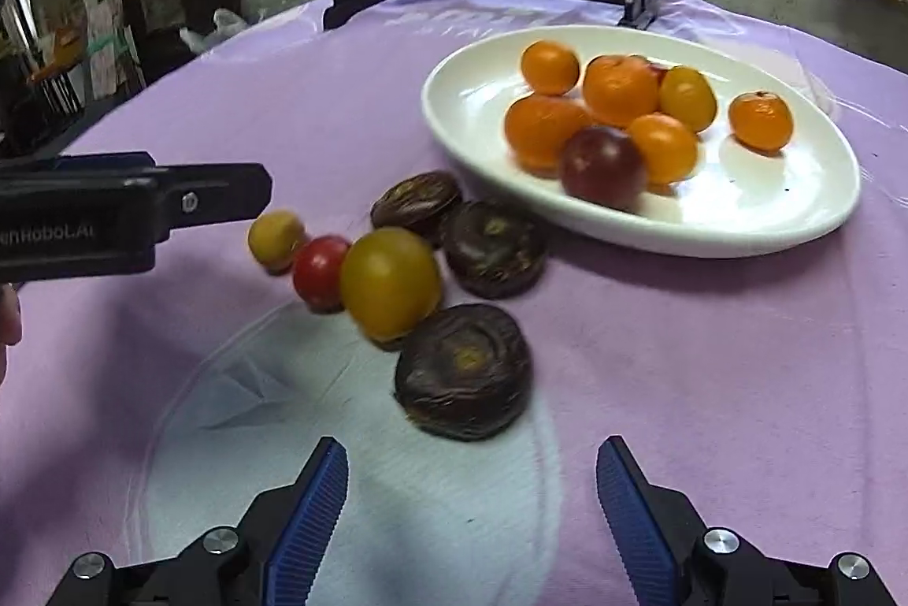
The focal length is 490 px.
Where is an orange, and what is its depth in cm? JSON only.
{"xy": [761, 120], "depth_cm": 23.4}
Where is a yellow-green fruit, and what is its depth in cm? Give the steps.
Position in the image: (390, 273)
Opposite edges: (348, 311), (431, 251)
Size in the image = √((431 − 348)² + (311 − 251)²) = 102 px
True size ≈ 3.7 cm
Distance from the camera = focal length × true size ÷ size in the image = 490 × 3.7 ÷ 102 = 17.8 cm
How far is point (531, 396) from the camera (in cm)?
16.5
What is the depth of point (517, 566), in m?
0.13
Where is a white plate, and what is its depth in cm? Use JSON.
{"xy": [744, 202], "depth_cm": 21.8}
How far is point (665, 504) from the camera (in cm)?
8.8
